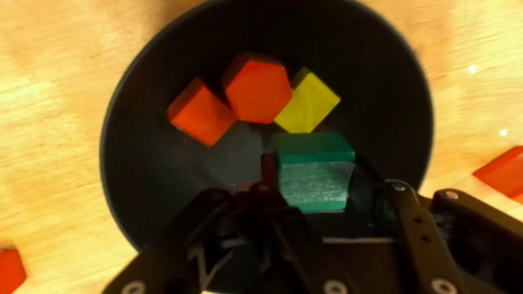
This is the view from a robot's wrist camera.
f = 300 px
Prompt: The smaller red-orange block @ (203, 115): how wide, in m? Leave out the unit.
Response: 0.033

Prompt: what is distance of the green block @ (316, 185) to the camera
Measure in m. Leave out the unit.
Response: 0.159

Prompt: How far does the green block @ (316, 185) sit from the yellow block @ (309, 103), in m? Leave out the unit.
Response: 0.052

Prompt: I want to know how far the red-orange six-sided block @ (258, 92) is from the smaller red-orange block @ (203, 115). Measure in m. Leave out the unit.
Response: 0.034

